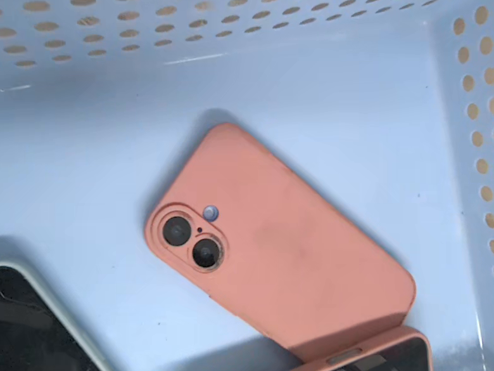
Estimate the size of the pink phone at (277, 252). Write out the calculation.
Real span ≈ 13.5 cm
Opposite edges: (177, 175), (380, 331)
Span in pixels = sqrt((380 - 177)^2 + (331 - 175)^2) = 256 px
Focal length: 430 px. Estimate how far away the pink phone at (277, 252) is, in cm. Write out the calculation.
Distance = focal length * real span / span in pixels = 430 * 13.5 / 256 = 22.7 cm
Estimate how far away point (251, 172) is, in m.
0.212
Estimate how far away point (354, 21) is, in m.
0.222
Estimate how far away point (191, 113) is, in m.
0.213
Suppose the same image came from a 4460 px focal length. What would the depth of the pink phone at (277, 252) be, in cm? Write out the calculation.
Distance = focal length * real span / span in pixels = 4460 * 13.5 / 256 = 235.2 cm
